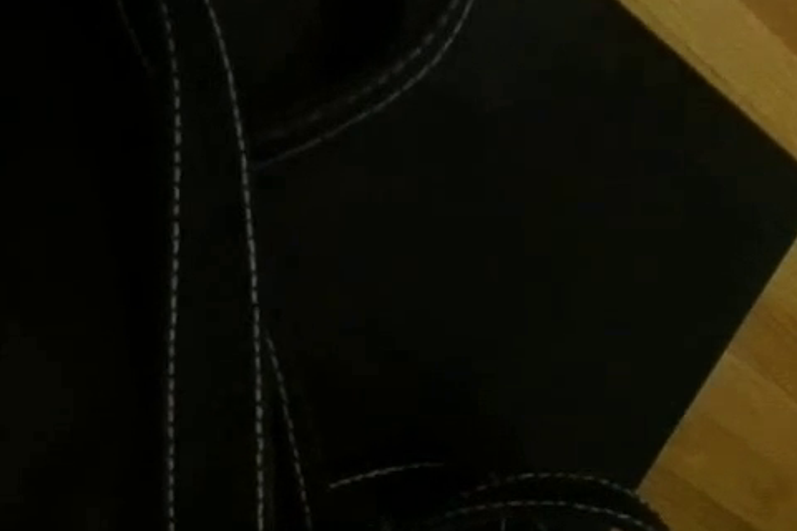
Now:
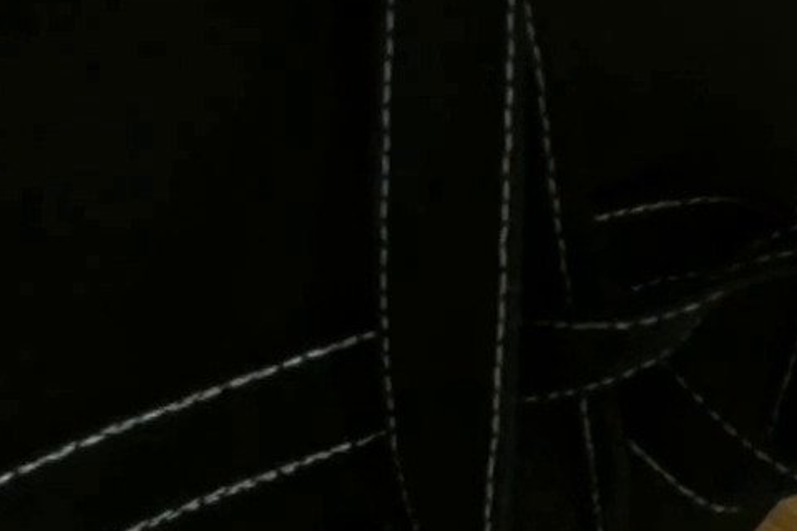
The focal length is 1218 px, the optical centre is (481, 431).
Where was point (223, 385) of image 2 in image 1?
out of view
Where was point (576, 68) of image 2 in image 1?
[317, 381]
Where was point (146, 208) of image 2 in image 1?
out of view
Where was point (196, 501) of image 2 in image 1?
out of view
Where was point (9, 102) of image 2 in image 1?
out of view
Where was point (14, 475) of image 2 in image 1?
out of view
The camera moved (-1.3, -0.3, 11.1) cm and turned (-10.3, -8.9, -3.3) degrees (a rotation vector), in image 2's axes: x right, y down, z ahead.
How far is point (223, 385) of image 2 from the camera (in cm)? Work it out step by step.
Same point in image 1: out of view, so can't triangulate
Depth: about 29.9 cm
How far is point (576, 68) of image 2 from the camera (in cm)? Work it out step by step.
Same point in image 1: (317, 381)
Lens distortion: small
Corrected for the turn = (317, 381) rotated by (10.3, 8.9, 3.3) degrees = (516, 155)
Parallax in y = 155 - 68 = 87 px
Pixels from centre = 155 - 431 = -276 px
Depth = (focal length * move down - pixels from centre * move ahead) / parallax = (1218 * (-0.3) - (-276) * 11.1) / 87 = (-365.4 - (-3063.6)) / 87 = 2698.2 / 87 = 31.0 cm
